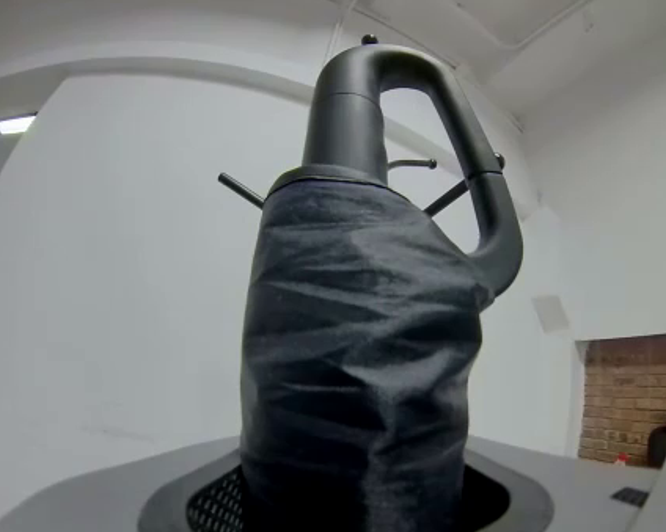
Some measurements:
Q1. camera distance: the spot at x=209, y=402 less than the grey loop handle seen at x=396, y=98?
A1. yes

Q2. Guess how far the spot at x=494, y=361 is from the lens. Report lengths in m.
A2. 0.803 metres

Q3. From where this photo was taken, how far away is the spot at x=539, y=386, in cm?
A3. 88.0 centimetres

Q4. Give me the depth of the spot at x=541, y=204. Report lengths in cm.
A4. 129.0 centimetres

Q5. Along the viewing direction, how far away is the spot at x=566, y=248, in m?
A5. 1.044 metres

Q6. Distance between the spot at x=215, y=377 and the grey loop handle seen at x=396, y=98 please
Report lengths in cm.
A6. 130.1 centimetres

